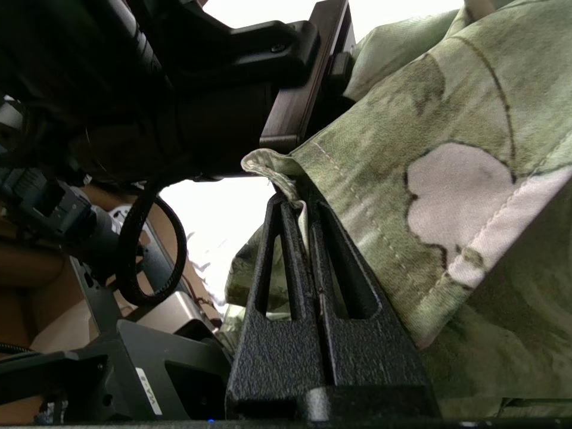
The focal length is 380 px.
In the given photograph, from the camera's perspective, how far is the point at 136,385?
0.30 metres

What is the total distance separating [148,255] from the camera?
2.000ft

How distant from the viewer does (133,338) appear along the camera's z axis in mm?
335

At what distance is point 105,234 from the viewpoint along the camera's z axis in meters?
0.55

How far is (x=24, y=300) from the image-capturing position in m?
1.79

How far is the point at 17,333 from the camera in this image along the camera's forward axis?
1.68 metres

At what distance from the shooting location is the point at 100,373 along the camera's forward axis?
0.982ft

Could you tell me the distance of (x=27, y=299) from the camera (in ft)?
5.92
